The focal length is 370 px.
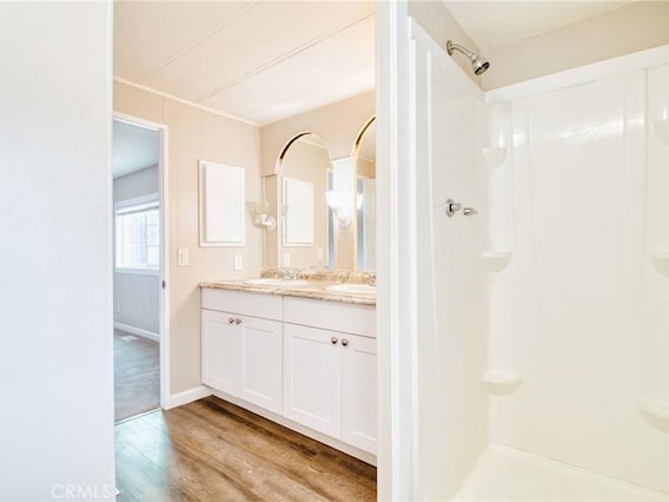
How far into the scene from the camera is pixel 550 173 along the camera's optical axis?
1844mm

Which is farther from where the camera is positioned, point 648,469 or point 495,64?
point 495,64

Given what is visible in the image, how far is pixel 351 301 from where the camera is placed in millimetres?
1832

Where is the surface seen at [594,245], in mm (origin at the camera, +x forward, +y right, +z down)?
(1740, 1216, -24)

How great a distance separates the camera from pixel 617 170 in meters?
1.68

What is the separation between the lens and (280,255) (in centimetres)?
298

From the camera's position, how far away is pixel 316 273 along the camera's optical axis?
2713 mm

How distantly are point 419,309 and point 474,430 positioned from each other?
89cm

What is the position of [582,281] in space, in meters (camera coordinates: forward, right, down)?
(1.77, 1.18, 0.14)

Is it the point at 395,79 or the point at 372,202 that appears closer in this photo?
the point at 395,79

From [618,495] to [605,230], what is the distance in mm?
1146

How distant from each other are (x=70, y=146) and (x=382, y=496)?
1.43 meters

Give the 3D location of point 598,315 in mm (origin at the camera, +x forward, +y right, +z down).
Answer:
(1732, 1233, 300)

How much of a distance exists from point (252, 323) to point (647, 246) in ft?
6.79

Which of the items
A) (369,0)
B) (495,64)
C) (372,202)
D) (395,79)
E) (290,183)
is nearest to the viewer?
(395,79)

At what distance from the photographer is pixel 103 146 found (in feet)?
1.60

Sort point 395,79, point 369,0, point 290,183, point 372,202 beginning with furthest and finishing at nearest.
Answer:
1. point 290,183
2. point 372,202
3. point 369,0
4. point 395,79

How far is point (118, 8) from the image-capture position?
1.60 metres

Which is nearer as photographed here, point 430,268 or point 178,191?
point 430,268

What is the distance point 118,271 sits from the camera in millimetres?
5213

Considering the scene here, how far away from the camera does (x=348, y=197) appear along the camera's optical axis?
100 inches

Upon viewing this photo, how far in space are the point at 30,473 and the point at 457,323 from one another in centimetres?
148

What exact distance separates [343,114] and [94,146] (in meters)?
2.30
